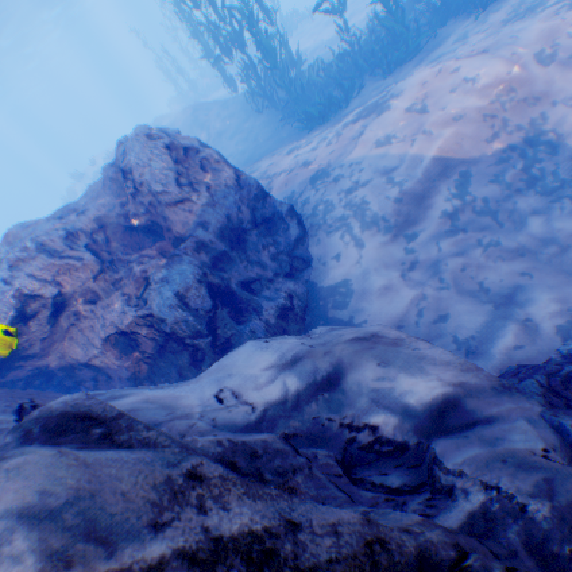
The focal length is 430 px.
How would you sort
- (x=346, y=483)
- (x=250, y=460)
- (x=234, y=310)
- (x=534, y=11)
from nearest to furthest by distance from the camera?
(x=250, y=460), (x=346, y=483), (x=234, y=310), (x=534, y=11)

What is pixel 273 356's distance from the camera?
412 cm

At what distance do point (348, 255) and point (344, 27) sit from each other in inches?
434

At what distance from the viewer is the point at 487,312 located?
5.71 metres

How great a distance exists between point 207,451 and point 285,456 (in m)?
0.53

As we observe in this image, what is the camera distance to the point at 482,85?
8.17 metres

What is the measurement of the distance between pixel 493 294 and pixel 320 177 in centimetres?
429

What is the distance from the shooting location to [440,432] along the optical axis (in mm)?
3199

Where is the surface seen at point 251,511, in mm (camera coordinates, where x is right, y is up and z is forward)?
(-127, -839, 1513)

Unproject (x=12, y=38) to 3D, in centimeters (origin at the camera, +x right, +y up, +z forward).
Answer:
(-2491, 2223, 4246)

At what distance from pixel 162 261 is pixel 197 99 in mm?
31793

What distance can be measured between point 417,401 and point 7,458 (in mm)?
2896

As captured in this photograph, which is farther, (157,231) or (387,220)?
(157,231)

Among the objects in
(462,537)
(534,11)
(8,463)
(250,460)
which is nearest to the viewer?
(8,463)

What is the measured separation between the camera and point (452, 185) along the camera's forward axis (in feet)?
23.6

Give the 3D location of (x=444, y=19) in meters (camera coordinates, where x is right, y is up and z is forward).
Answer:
(4.67, 7.72, 13.62)

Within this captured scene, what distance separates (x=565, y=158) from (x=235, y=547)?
25.5 ft

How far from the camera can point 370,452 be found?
3.38 metres

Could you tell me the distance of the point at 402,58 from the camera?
45.0 feet

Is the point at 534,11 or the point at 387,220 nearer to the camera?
the point at 387,220

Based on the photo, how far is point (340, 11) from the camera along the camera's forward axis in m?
14.6

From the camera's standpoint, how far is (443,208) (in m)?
6.96

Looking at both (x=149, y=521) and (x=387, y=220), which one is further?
(x=387, y=220)
